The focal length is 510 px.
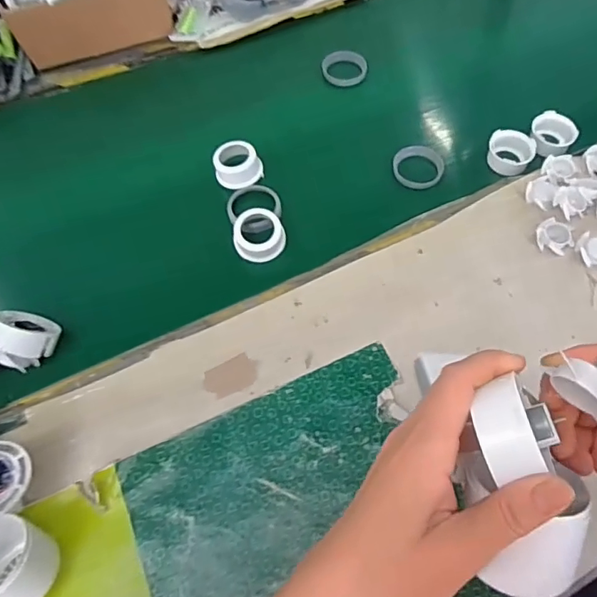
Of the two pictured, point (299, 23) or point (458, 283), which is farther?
point (299, 23)

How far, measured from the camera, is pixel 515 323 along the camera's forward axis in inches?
19.06

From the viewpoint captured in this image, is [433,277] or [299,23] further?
[299,23]

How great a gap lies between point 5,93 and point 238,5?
1.053 ft

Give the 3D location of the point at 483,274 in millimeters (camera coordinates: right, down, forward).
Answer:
(193, -25, 510)

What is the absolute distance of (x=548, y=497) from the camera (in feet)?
0.67

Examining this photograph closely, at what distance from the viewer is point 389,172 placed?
58.8cm

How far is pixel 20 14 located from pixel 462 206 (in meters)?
0.57

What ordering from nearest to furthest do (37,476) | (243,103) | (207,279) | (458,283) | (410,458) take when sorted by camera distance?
(410,458) → (37,476) → (458,283) → (207,279) → (243,103)

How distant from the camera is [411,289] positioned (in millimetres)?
503

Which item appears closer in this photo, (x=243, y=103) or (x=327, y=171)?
(x=327, y=171)

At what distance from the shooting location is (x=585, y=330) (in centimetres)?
47.2

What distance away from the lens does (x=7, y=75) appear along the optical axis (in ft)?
2.28

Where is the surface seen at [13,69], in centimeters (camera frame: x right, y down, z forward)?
(-36.6, -29.9, 69.7)

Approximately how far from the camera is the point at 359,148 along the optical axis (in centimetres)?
58.4

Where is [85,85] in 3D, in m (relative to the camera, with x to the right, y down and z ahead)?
(-0.277, -0.282, 0.698)

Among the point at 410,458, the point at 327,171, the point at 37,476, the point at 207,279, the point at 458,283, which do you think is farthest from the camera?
the point at 207,279

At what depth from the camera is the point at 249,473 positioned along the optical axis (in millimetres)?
440

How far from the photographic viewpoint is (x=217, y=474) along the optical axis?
0.44 meters

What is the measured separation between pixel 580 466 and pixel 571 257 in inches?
12.81

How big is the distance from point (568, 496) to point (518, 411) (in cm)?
3.8

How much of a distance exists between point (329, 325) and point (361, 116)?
26.4 centimetres

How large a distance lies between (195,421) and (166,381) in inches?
1.78
